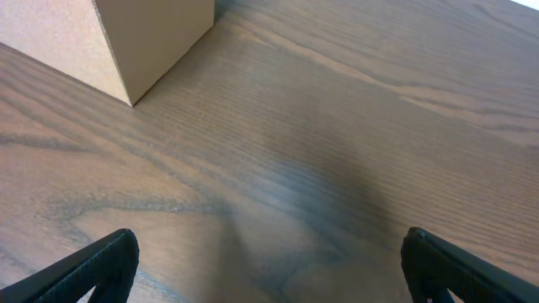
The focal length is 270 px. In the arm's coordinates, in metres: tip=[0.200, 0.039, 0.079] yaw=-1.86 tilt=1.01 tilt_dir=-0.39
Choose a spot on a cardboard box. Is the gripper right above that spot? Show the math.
Cardboard box: pixel (111, 41)
Spot straight below the gripper: (242, 284)
Error right in the image ~ -0.098 m
Error up in the image ~ 0.128 m
Image right, in the arm's axes = (cos(yaw), sin(yaw)) = (cos(-1.86), sin(-1.86)) = (-0.285, -0.958)
Image up, in the arm's axes = (-sin(yaw), cos(yaw)) = (0.958, -0.285)
Move = error right * image right + error up * image up = -0.098 * (-0.285, -0.958) + 0.128 * (0.958, -0.285) = (0.151, 0.057) m
New position = tip + move = (0.200, 0.039) + (0.151, 0.057) = (0.351, 0.096) m
Length of the move = sqrt(0.151**2 + 0.057**2) = 0.161 m
Lined up (within 0.02 m)? 0.161 >= 0.02, so no
